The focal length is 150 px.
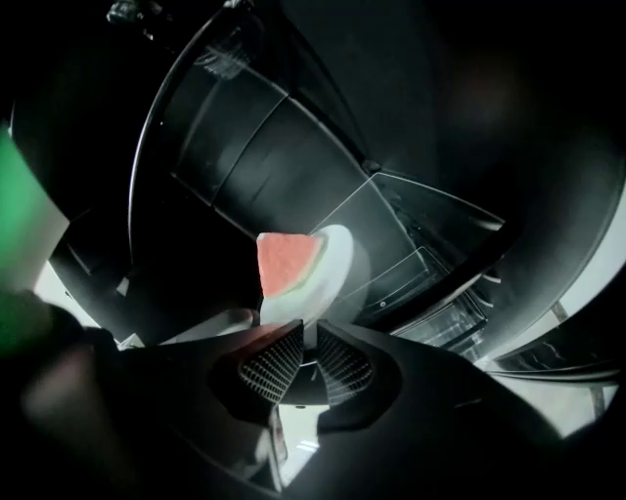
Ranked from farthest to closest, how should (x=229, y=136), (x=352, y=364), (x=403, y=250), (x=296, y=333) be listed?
(x=403, y=250)
(x=229, y=136)
(x=296, y=333)
(x=352, y=364)

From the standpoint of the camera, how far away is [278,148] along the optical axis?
9.30 inches

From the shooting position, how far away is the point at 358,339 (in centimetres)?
7.2

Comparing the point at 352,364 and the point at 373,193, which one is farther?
the point at 373,193

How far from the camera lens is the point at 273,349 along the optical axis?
7.3 cm

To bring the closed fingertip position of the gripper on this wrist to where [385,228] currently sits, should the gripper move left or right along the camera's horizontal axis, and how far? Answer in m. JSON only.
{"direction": "right", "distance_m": 0.181}

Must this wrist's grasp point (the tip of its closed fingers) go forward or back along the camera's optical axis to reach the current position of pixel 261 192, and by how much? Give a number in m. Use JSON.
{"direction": "forward", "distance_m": 0.178}

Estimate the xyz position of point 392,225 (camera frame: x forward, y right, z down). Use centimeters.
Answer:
(32.7, 19.0, -5.3)

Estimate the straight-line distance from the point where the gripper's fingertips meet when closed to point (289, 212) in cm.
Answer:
24.4

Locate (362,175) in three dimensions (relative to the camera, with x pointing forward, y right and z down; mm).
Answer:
(264, 96, -140)

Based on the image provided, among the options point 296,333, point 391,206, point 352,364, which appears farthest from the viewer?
point 391,206

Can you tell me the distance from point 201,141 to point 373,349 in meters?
0.39

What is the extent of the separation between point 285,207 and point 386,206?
0.728ft

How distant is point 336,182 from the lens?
273 millimetres

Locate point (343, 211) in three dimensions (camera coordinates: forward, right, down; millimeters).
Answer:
(309, 66, -77)

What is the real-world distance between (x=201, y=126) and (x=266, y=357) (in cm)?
37.0

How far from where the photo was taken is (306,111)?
19.8cm

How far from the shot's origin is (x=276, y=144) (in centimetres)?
23.1

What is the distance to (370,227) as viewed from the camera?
0.33m

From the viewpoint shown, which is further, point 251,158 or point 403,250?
point 403,250

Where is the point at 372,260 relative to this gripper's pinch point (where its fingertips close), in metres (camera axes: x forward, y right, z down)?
(0.288, 0.171, -0.016)

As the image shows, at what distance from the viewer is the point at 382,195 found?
286mm

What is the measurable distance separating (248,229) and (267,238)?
203mm

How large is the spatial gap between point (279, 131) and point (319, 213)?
0.18 meters

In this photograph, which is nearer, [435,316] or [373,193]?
[373,193]

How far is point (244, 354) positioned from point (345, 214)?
0.992 ft

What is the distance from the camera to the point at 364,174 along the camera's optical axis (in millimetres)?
260
